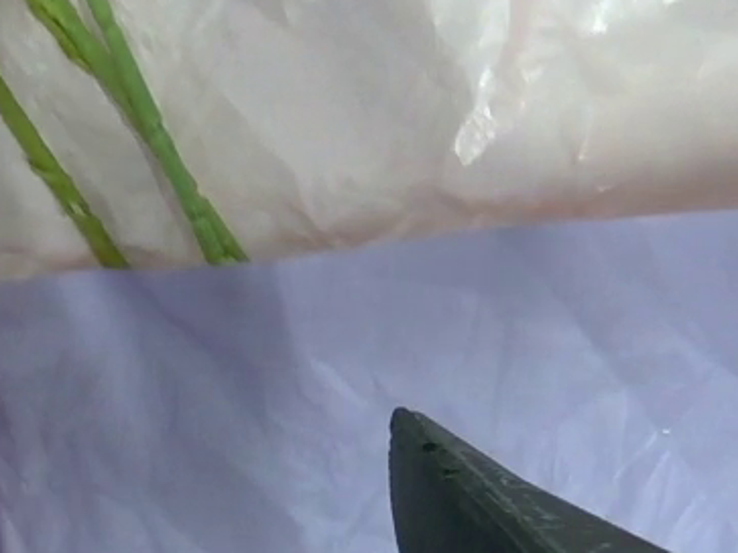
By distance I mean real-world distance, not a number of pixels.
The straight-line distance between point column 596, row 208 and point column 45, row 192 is 13 centimetres.
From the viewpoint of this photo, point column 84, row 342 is 21 centimetres away.
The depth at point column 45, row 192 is 21 centimetres.
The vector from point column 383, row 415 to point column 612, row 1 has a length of 11 centimetres.
